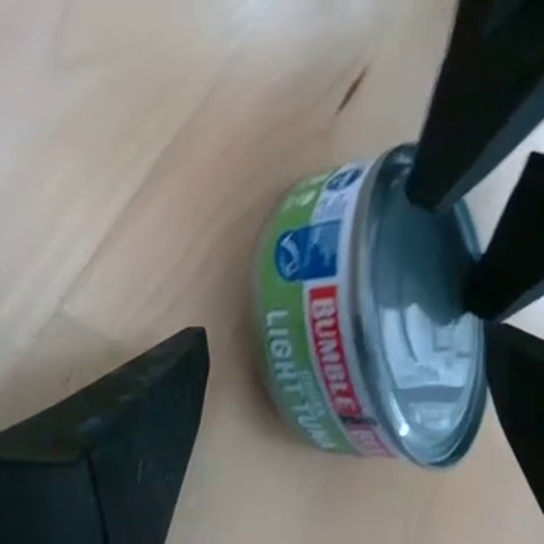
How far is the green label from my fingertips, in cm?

1.9 centimeters

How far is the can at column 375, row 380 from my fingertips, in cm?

1.0 centimeters

